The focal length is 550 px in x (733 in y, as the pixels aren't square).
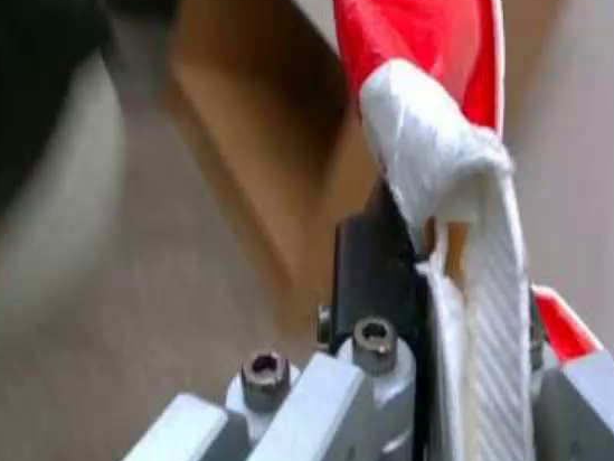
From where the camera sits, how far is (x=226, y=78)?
35.00 inches

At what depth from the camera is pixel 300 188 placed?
77.4cm

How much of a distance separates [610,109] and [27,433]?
75.3 centimetres

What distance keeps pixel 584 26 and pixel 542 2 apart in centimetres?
8.0

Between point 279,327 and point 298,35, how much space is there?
485mm

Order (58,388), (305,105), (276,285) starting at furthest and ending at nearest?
(305,105) > (276,285) > (58,388)

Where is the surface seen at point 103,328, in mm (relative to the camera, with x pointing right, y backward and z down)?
(-214, -609, 77)

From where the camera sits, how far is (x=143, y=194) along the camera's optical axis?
2.492 ft

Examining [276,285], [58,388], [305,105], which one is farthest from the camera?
[305,105]

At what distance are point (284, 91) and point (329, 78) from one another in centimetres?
12.7

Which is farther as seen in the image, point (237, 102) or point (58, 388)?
point (237, 102)

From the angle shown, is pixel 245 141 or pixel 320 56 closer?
pixel 245 141

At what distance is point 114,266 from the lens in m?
0.667

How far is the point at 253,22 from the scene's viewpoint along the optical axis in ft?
3.120

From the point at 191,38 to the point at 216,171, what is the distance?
0.209 m

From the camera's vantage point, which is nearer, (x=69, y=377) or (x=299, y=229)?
(x=69, y=377)

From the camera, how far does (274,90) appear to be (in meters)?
0.926

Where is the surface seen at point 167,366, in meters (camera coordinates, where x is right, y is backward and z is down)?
(-0.148, -0.610, 0.109)

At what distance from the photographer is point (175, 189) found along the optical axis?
788mm

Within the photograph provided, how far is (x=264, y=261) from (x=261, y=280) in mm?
20

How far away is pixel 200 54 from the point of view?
2.979 feet

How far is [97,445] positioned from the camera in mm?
531

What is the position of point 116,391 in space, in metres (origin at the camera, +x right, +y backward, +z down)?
(-0.188, -0.571, 0.120)
